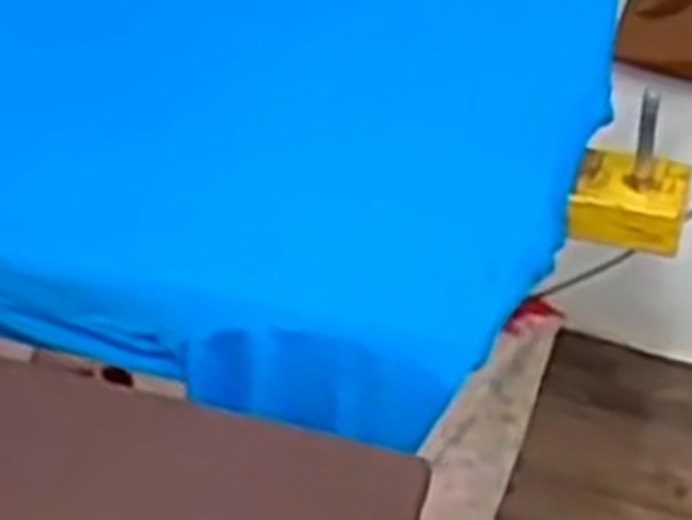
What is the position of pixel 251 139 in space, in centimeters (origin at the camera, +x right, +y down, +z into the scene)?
(-7.5, -9.6, 116.8)

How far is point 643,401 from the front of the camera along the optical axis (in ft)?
6.256

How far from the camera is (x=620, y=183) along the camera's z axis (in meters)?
0.993

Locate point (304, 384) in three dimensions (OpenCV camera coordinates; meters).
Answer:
(-0.026, 0.078, 0.934)

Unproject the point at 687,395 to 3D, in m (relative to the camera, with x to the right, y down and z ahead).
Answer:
(0.446, 0.177, 1.905)

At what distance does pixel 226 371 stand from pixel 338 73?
1.004ft

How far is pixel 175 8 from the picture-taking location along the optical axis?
3.937 feet

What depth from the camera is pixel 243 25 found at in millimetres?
1182

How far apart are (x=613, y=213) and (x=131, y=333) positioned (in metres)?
0.332

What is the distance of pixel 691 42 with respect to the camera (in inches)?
63.79

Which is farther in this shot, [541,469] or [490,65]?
[541,469]

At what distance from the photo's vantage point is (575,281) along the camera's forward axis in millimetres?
1848

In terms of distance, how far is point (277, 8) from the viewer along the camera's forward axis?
117.9 centimetres

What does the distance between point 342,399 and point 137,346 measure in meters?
0.150

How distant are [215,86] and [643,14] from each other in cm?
61.0

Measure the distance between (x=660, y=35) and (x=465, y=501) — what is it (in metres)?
0.624

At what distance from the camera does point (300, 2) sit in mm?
1176

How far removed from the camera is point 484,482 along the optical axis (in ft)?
5.989

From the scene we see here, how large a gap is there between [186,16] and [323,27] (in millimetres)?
115
